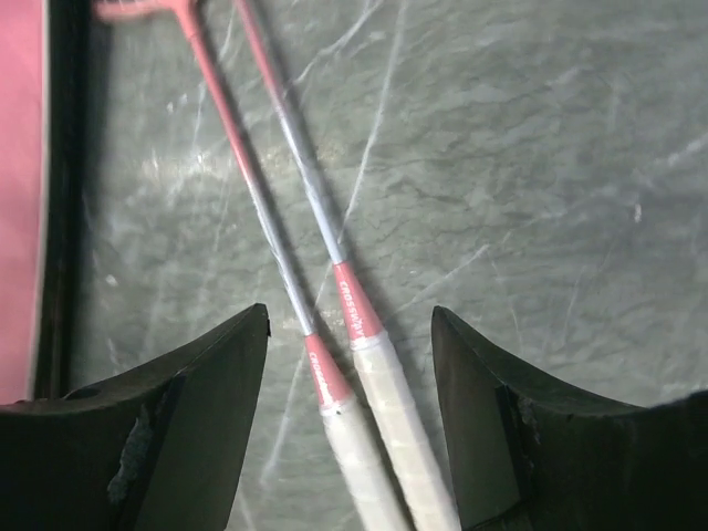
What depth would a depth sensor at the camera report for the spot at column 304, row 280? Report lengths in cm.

27.3

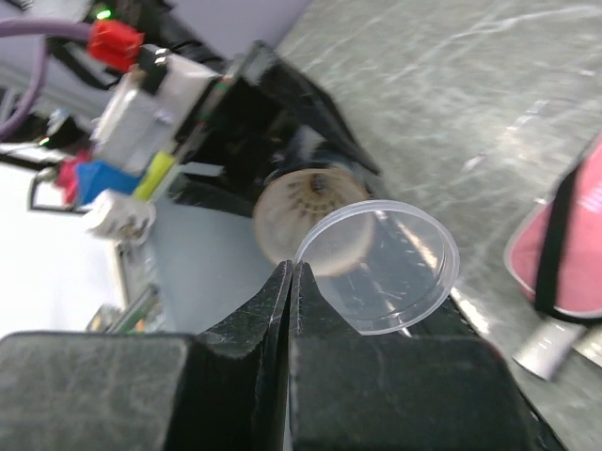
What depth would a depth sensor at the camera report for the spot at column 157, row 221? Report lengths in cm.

90.5

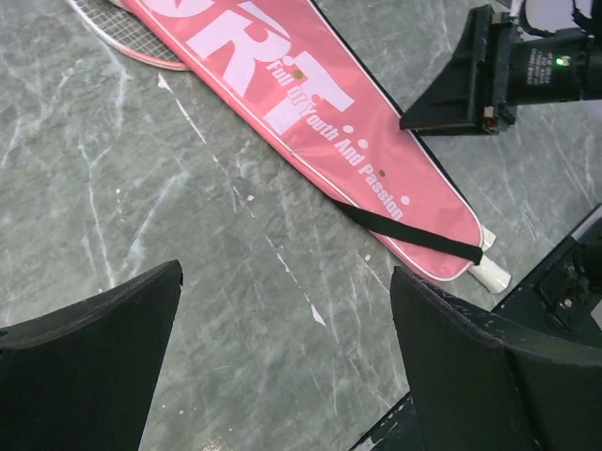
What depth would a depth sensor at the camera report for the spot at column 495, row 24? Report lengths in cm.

31.8

